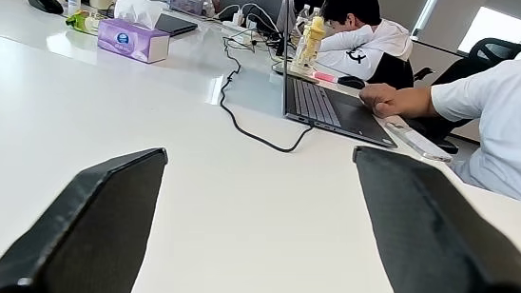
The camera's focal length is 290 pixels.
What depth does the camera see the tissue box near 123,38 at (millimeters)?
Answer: Around 647 millimeters.
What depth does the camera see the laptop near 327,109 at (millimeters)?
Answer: Around 708 millimeters.
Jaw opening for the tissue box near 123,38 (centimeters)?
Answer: Around 7.4 centimeters.
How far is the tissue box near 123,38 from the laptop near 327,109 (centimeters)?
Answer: Around 49.9 centimeters.
